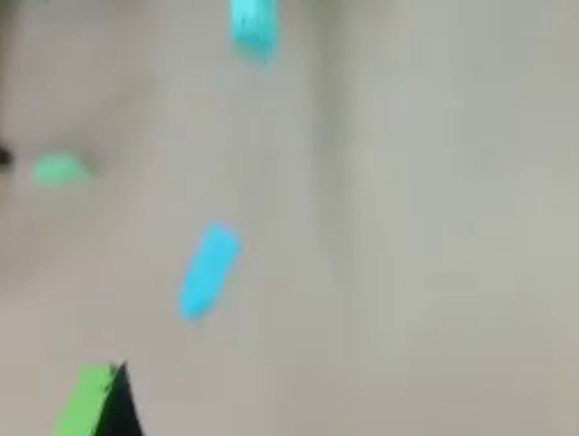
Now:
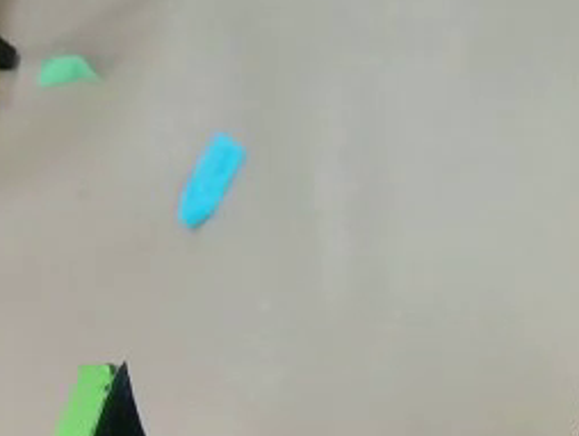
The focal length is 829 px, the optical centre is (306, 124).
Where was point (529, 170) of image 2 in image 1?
[514, 248]
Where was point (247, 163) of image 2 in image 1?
[240, 254]
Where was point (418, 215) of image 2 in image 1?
[407, 298]
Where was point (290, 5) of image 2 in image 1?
[274, 96]
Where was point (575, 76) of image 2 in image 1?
[555, 152]
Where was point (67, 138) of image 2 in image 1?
[65, 235]
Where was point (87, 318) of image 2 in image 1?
hidden
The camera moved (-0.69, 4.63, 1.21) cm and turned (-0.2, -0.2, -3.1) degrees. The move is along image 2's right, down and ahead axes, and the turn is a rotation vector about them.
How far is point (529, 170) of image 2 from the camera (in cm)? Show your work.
Same point in image 1: (514, 248)
Lens distortion: too large to triangulate
Estimated depth: about 41.6 cm
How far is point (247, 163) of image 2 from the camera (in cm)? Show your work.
Same point in image 1: (240, 254)
Lens distortion: small
Without the rotation = (240, 254) rotated by (0.2, 0.2, 3.1) degrees = (236, 247)
Disparity in y = 247 - 163 = 84 px
Pixels from centre = 247 - 124 = 123 px
Depth = (focal length * move down - pixels from centre * move ahead) / disparity = (829 * 4.63 - 123 * 1.21) / 84 = (3838.27 - 148.83) / 84 = 3689.44 / 84 = 43.9 cm
